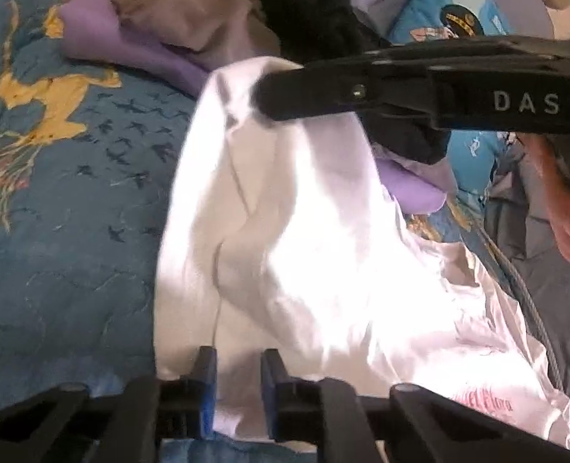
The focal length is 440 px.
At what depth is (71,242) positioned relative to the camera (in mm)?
188

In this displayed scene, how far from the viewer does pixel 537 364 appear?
0.477 m

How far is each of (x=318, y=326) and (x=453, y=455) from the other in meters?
0.114

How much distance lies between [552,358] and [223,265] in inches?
28.45

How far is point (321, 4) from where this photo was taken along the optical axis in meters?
0.389

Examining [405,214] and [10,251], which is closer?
[10,251]

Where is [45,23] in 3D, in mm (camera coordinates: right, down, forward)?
(-205, -189, 316)

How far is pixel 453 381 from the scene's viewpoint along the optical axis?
11.55 inches

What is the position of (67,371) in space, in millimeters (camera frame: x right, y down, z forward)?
(-85, 55, 152)

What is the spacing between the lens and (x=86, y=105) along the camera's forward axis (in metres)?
0.254

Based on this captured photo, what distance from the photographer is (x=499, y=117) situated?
0.127 metres

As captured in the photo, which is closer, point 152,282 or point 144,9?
point 152,282

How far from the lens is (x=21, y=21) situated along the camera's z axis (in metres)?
0.280

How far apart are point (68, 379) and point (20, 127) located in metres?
0.174

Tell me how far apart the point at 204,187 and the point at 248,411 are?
0.088 m

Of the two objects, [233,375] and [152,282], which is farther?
[152,282]

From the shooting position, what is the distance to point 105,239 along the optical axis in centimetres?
19.7

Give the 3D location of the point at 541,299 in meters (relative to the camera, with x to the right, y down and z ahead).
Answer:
(0.482, 0.118, 0.711)

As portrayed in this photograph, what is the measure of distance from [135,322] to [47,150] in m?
0.117

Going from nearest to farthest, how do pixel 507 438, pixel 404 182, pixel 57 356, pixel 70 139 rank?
pixel 507 438, pixel 57 356, pixel 70 139, pixel 404 182

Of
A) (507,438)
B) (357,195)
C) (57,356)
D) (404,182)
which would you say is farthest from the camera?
(404,182)

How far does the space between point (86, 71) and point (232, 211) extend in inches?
7.72

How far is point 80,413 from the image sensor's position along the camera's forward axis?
75mm
